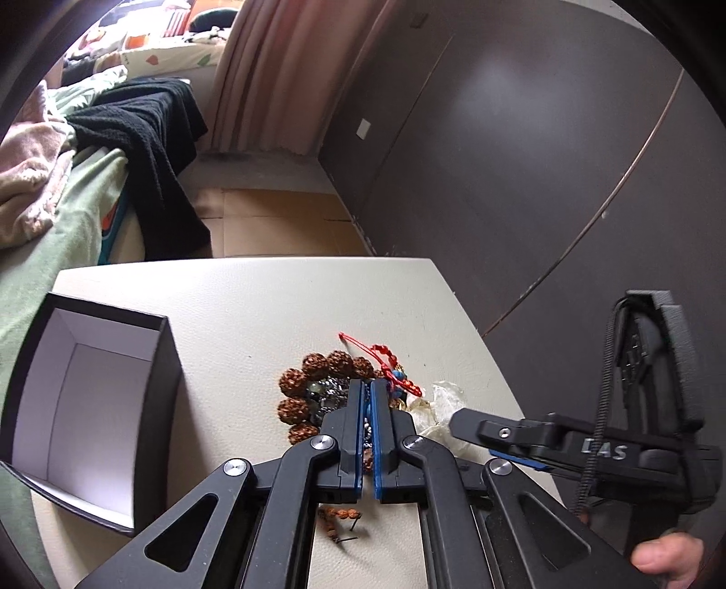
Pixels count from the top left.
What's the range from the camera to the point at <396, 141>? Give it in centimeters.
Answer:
87.7 cm
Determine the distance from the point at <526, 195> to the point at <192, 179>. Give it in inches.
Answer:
50.4 in
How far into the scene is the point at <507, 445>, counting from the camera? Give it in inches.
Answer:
4.3 in
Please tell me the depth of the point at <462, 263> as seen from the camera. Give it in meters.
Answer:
0.707 m
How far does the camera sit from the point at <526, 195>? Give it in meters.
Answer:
0.517 m
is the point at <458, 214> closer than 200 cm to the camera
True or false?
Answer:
true
